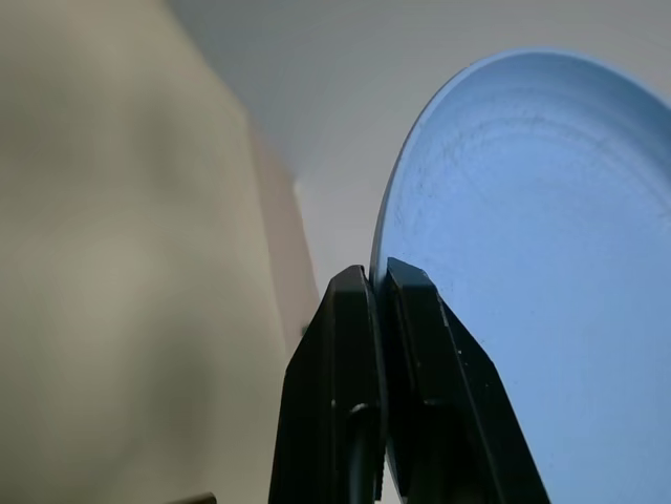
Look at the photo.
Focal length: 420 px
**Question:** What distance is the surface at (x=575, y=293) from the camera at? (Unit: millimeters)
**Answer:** roughly 140 mm

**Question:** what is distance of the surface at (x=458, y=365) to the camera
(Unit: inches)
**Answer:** roughly 2.6 in

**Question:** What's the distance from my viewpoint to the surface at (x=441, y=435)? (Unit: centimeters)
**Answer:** roughly 6.1 cm

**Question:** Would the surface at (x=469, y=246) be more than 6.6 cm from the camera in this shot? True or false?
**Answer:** true

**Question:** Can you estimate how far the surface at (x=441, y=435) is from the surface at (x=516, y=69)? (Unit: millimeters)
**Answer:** roughly 125 mm

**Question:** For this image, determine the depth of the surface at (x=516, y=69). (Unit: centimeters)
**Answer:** roughly 13.7 cm

